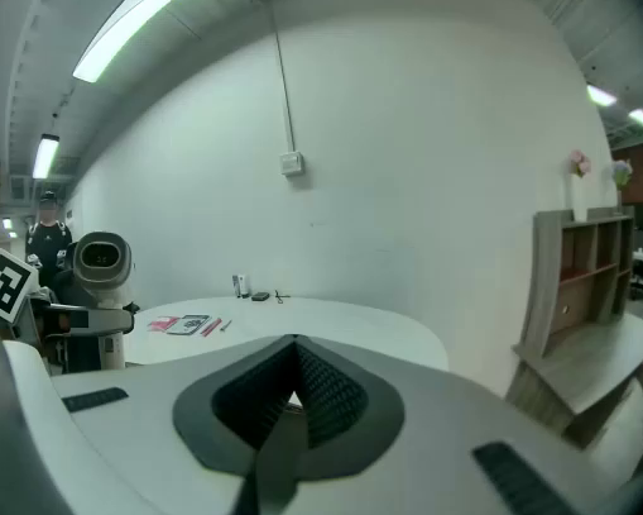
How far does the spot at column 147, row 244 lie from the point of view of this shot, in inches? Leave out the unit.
39.5
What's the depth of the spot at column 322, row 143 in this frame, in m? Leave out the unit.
0.712
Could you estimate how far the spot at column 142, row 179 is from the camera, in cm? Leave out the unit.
94.2
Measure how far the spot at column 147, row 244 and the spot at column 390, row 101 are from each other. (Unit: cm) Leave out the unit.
164.6
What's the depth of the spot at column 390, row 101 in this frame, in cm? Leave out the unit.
63.1
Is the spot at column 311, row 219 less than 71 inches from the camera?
yes
